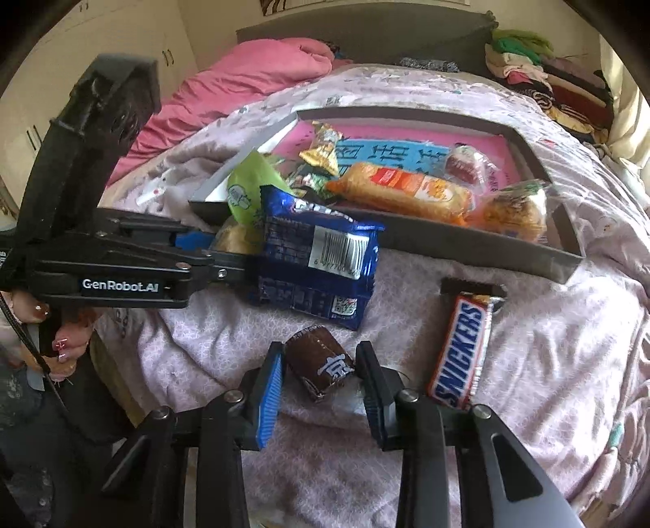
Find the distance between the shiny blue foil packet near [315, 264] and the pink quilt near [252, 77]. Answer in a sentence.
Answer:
My estimate is 785mm.
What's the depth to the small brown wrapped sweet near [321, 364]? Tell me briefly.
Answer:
Roughly 98mm from the viewpoint.
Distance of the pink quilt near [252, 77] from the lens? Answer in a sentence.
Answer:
It's 548mm away.
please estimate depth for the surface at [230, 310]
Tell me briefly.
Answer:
Somewhere near 151mm.
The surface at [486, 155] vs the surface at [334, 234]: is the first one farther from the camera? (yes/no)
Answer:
Yes
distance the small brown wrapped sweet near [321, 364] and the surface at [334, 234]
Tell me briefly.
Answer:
Best guess: 58mm.
